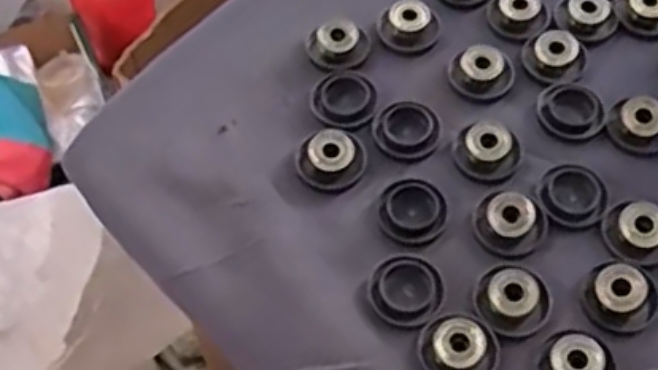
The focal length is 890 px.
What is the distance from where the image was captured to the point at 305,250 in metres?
0.412

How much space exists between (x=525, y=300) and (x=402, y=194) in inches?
3.00

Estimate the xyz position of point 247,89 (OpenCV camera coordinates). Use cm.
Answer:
(-4.2, -4.9, 46.0)

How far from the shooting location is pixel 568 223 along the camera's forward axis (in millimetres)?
411

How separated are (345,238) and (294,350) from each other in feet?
0.194

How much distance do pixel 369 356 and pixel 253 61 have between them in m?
0.175

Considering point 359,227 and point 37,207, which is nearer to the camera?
point 359,227

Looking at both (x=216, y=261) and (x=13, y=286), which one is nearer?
(x=216, y=261)

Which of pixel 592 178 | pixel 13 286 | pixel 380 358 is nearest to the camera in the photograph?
pixel 380 358

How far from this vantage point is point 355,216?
42.2 centimetres

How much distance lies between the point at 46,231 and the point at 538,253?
341mm

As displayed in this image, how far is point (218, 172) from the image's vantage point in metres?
0.428

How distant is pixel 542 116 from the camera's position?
1.454 ft

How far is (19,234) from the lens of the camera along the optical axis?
0.592 meters

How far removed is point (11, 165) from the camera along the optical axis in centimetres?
87.3

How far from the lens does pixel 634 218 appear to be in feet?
1.318

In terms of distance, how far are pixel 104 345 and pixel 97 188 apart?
0.174 m

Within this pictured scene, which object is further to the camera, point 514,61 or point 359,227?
point 514,61

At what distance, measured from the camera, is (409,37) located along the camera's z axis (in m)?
0.471

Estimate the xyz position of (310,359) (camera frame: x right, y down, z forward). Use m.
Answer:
(-0.007, 0.073, 0.382)

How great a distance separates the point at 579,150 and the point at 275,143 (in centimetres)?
15.0

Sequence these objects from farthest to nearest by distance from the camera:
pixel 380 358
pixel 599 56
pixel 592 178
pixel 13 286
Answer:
pixel 13 286 → pixel 599 56 → pixel 592 178 → pixel 380 358

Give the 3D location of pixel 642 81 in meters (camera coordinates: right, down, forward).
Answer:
(0.165, -0.054, 0.458)
